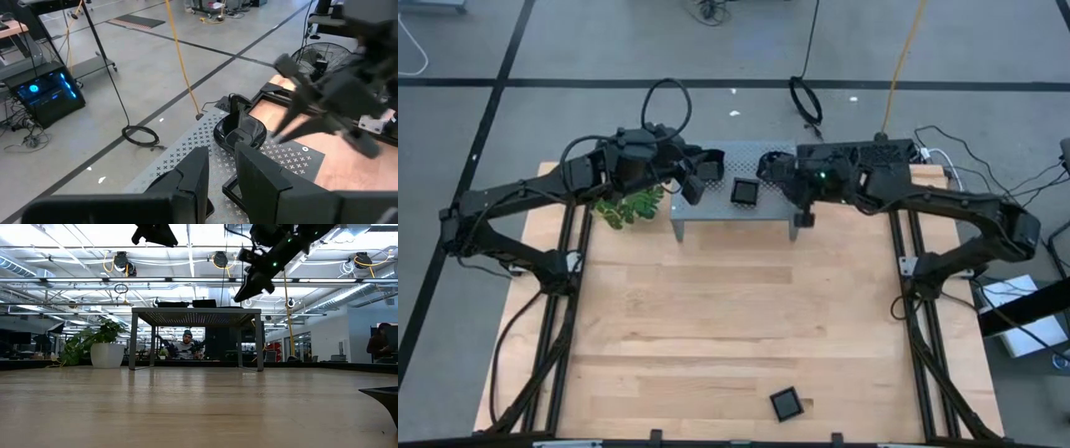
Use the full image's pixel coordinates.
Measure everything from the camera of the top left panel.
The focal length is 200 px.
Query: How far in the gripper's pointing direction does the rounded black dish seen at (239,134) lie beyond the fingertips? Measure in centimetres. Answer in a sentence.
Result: Ignoring sideways offset, the rounded black dish seen at (239,134) is ahead of the fingertips along the tool axis by 21.7 centimetres.
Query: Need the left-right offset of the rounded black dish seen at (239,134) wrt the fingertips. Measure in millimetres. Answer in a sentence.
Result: The lateral move that lines the hand up with the rounded black dish seen at (239,134) is 56 millimetres to the right.
